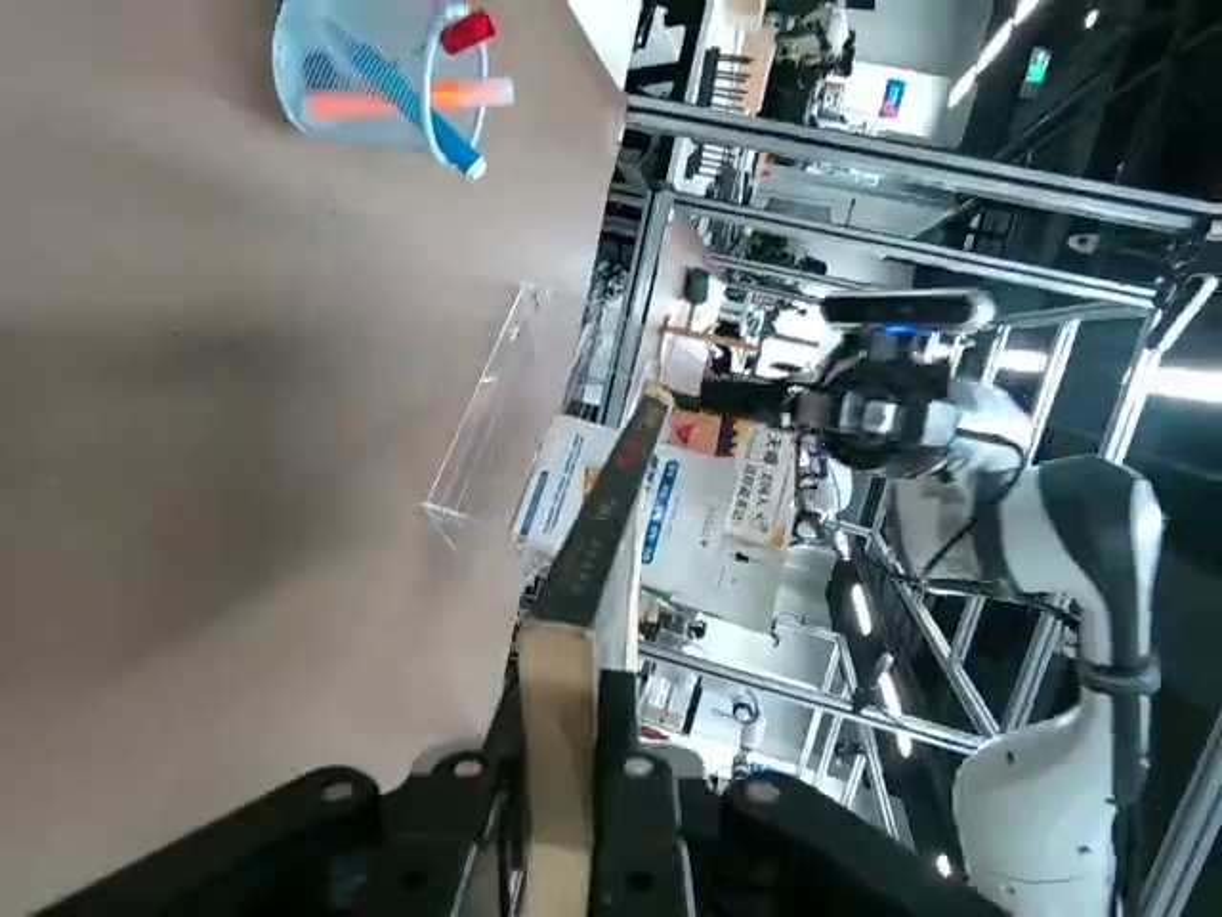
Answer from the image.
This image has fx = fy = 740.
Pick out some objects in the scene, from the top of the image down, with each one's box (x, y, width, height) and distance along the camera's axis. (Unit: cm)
- clear plastic cup: [273, 0, 216, 178]; 44.0 cm
- blue pen: [327, 21, 160, 159]; 43.3 cm
- orange marker: [306, 76, 208, 46]; 45.2 cm
- clear acrylic tray: [422, 285, 130, 265]; 92.5 cm
- white cardboard box: [514, 416, 271, 214]; 87.6 cm

